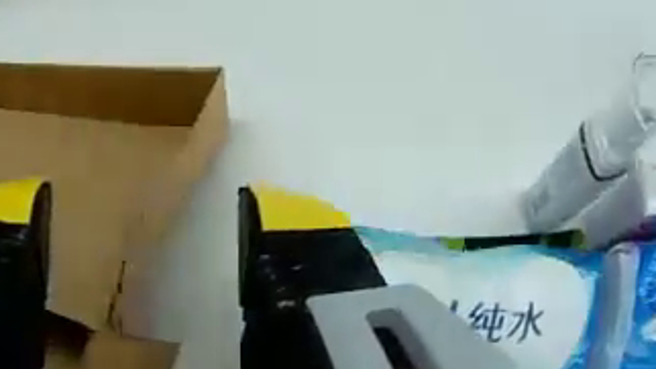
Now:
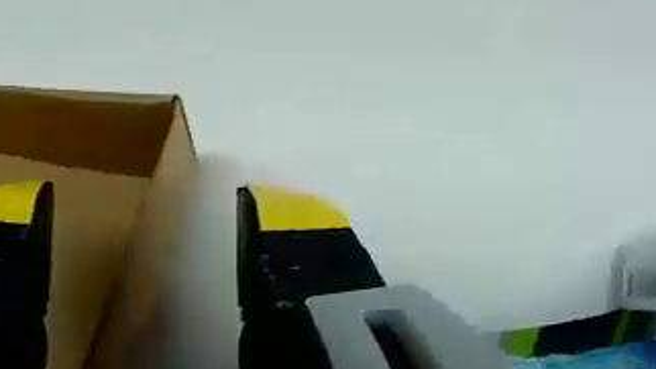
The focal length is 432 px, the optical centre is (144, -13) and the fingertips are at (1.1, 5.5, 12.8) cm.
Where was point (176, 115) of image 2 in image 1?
[220, 74]
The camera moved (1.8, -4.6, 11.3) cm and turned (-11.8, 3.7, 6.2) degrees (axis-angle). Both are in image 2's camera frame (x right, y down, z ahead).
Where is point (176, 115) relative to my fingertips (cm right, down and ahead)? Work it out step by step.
Same point in image 1: (220, 74)
Lens distortion: small
Without the rotation = (220, 74) rotated by (11.8, -3.7, -6.2) degrees = (194, -23)
Disparity in y = -23 - 115 = -138 px
Pixels from centre = -23 - (-13) = -10 px
Depth = (focal length · move down - pixels from centre · move ahead) / disparity = (432 · (-4.6) - (-10) · 11.3) / (-138) = (-1987.2 - (-113)) / (-138) = -1874.2 / (-138) = 13.6 cm
Right of the camera ≈ 1.0 cm
Down from the camera ≈ 4.2 cm
From the fingertips = (right, down, depth) - fingertips = (1.0, 4.2, 13.6) - (1.1, 5.5, 12.8) = (-0.1, -1.3, 0.8) cm
Would the fingertips close on that exact spot? maybe
